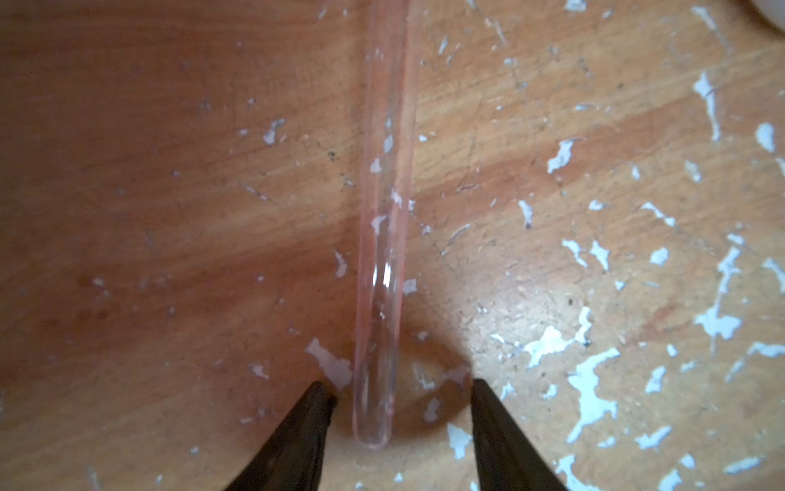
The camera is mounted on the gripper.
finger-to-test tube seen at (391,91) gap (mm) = 93
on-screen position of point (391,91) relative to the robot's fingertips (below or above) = above
